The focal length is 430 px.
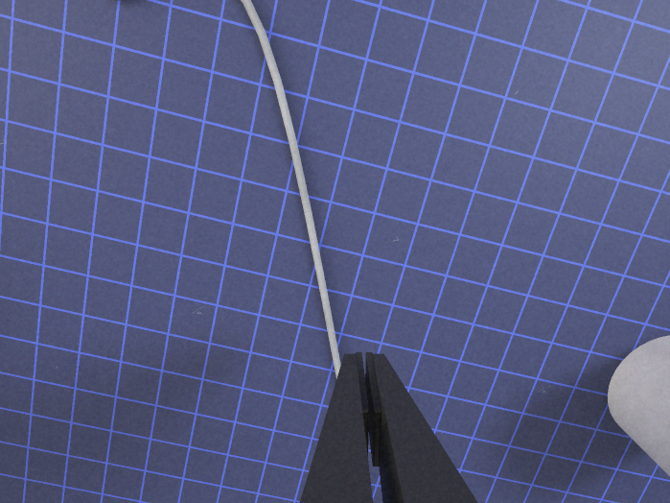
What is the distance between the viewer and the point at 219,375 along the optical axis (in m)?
0.192

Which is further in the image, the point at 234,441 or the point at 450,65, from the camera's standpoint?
the point at 234,441

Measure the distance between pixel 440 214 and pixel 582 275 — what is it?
6.6 cm

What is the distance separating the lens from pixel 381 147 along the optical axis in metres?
0.167

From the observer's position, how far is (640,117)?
0.542ft

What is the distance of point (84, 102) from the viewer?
163mm

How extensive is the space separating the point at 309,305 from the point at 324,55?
0.321 feet

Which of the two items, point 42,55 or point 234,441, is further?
point 234,441

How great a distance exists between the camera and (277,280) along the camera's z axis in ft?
0.593

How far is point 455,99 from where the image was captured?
0.535 ft

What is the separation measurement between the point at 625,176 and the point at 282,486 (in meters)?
0.202

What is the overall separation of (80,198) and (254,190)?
0.226ft

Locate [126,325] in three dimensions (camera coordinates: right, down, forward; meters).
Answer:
(-0.089, 0.032, 0.185)

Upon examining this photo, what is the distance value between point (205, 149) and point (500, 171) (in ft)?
0.377

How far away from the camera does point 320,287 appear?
0.586 feet

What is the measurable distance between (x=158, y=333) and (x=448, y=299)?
4.90 inches

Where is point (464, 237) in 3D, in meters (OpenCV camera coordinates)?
(0.053, -0.006, 0.177)

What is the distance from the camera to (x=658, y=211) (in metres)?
0.174

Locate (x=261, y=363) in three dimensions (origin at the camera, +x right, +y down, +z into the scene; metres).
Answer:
(-0.032, 0.049, 0.190)

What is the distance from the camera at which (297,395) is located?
0.194 meters
